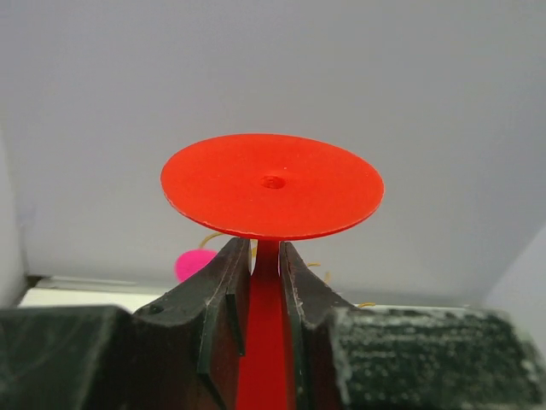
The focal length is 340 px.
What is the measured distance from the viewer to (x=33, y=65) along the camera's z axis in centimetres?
48.7

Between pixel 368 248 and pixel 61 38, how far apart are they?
70.9 cm

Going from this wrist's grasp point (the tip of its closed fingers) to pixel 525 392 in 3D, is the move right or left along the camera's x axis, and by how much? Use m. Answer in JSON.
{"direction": "right", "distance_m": 0.027}

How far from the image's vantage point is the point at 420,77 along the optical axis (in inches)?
22.92

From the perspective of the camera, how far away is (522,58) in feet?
1.946

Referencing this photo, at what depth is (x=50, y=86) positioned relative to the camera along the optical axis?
50.7 centimetres

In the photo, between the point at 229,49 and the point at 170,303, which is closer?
the point at 170,303

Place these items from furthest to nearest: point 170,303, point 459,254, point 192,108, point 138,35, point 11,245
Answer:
1. point 459,254
2. point 11,245
3. point 192,108
4. point 138,35
5. point 170,303

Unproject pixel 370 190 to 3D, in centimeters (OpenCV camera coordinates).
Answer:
(3.1, -0.6, 11.0)

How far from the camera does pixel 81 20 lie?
46.3 cm

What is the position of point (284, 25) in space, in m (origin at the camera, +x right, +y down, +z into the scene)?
(0.012, -0.276, 0.501)

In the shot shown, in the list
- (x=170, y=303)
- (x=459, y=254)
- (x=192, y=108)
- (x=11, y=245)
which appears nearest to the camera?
(x=170, y=303)

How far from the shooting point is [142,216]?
2.176 ft

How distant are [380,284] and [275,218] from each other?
865 mm

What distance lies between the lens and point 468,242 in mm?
847

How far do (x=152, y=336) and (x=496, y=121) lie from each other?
2.605ft

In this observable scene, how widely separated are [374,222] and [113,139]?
0.557 m

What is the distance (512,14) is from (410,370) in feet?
2.373

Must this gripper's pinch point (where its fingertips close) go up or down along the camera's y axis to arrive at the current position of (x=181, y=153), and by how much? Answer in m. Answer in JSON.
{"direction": "up", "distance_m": 0.037}

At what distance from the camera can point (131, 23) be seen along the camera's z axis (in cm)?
47.4

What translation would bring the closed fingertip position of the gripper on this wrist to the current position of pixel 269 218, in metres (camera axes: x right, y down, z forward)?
(0.002, -0.013, -0.053)

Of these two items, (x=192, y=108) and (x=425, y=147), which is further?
(x=425, y=147)

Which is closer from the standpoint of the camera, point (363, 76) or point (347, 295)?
point (363, 76)

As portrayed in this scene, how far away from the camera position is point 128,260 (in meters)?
0.722

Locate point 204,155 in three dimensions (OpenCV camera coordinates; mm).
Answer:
(-27, -20, 125)

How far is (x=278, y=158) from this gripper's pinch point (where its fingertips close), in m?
0.043

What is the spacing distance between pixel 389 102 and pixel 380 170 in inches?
5.49
